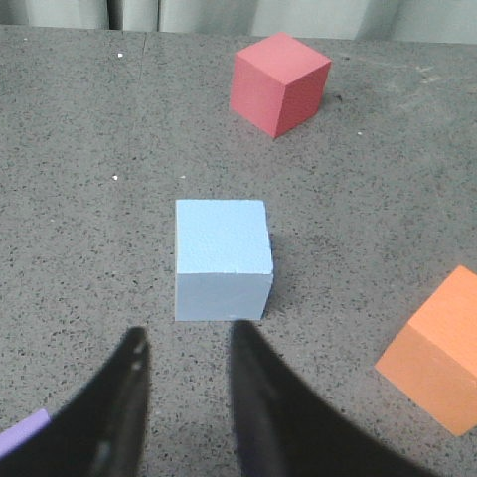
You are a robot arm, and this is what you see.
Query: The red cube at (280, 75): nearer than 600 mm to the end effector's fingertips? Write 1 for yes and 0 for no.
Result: 1
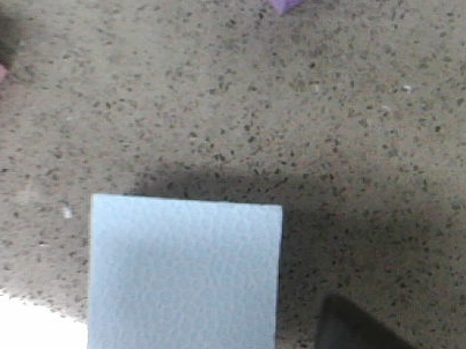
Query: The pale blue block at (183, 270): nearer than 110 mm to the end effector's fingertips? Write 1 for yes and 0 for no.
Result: 1
